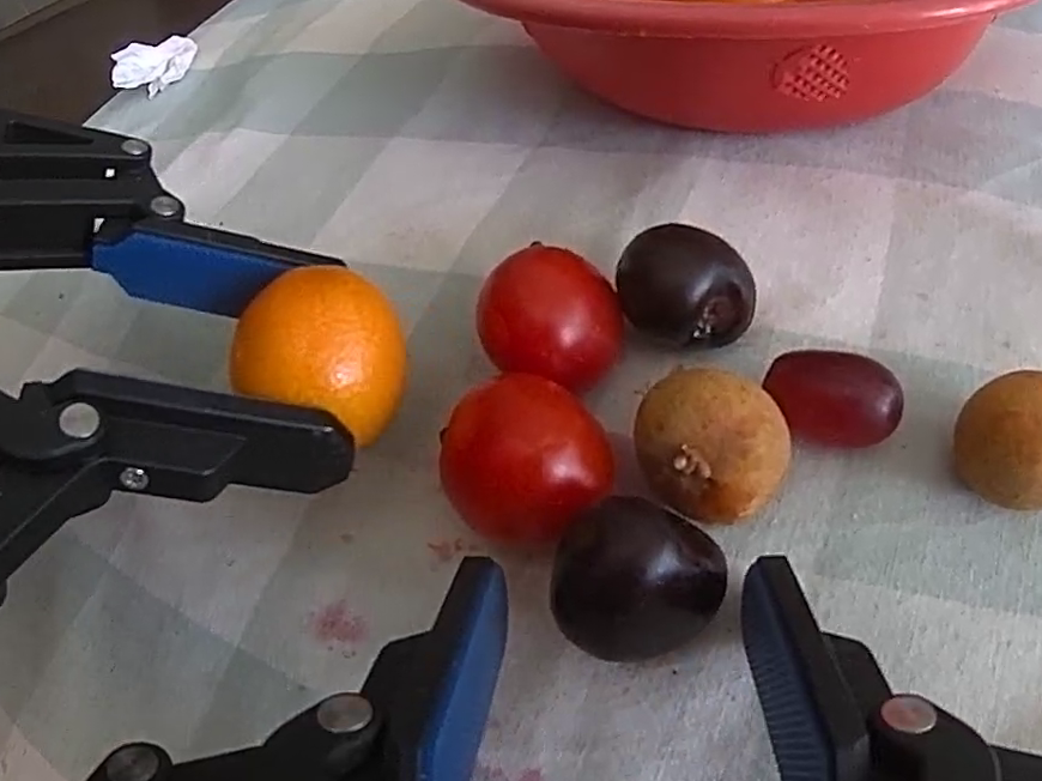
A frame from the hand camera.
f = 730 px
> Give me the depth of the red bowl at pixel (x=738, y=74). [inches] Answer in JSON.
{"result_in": 6}
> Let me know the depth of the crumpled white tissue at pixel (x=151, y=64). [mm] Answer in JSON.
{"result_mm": 296}
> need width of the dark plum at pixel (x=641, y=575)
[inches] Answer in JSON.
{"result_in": 1}
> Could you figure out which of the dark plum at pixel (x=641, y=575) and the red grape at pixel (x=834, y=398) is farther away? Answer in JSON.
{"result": "red grape"}
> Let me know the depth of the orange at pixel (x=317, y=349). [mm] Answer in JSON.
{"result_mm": 127}
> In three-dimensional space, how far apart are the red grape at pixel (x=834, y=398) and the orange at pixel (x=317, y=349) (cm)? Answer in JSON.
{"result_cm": 10}
